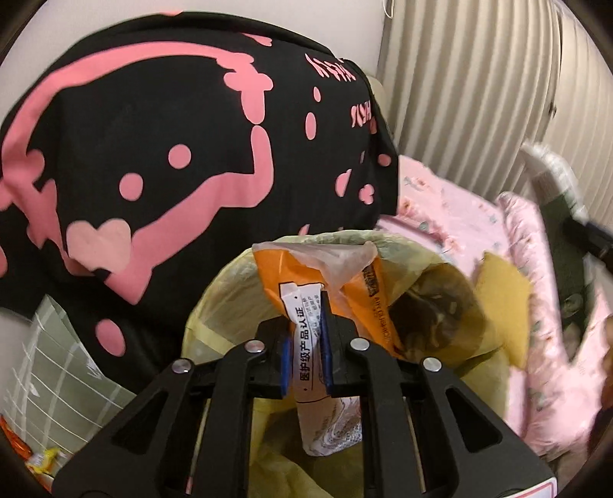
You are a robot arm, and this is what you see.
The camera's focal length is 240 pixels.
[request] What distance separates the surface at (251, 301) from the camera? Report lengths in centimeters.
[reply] 14.0
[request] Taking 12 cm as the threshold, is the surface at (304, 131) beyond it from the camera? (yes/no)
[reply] Yes.
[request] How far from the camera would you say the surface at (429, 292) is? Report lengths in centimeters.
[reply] 15.9
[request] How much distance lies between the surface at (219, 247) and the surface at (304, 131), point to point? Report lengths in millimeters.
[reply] 198
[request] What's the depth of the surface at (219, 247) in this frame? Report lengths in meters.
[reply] 0.205
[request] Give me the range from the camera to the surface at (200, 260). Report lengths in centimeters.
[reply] 19.2
